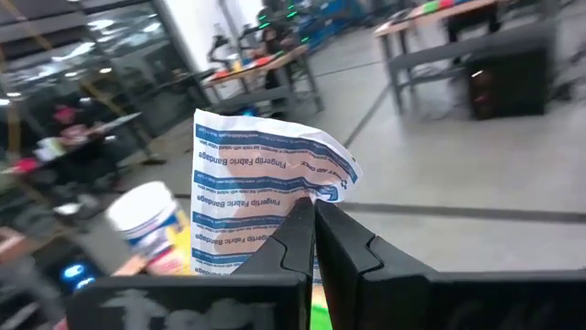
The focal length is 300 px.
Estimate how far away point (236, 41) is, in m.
4.468
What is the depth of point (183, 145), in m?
4.964
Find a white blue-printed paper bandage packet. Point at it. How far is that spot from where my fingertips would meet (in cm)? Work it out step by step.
Where the fingertips would meet: at (320, 216), depth ≈ 10.9 cm
White blue-printed paper bandage packet: at (269, 161), depth ≈ 10.6 cm
Forward = object depth − fingertip depth = 10.6 − 10.9 = -0.3 cm
Right of the fingertips ≈ -1.8 cm
Down from the fingertips ≈ -2.0 cm
Distance = √(forward² + right² + down²) = √((-0.3)² + (-1.8)² + (-2.0)²) = 2.7 cm
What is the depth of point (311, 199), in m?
0.110
